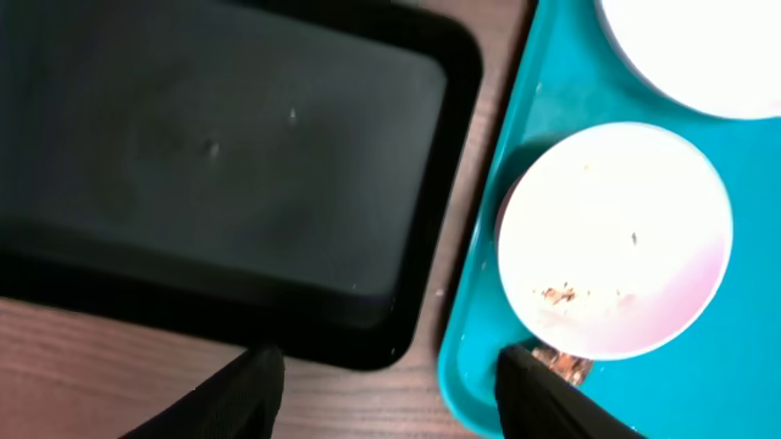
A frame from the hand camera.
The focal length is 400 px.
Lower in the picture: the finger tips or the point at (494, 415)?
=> the point at (494, 415)
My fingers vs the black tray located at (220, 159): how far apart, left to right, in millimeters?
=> left by 98
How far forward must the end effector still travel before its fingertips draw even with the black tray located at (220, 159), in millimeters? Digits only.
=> 150
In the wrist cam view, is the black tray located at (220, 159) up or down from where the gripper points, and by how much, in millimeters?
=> up by 4
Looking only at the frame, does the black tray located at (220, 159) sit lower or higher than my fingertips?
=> higher
